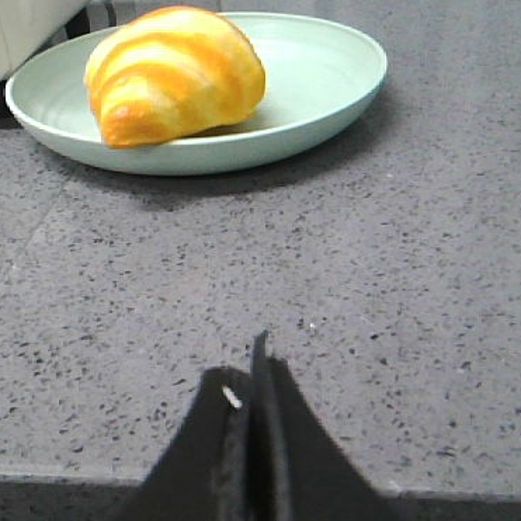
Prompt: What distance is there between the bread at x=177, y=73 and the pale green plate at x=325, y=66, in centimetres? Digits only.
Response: 14.2

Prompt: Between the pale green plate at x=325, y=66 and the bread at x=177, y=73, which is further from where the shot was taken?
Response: pale green plate

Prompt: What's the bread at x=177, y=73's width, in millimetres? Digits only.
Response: 76

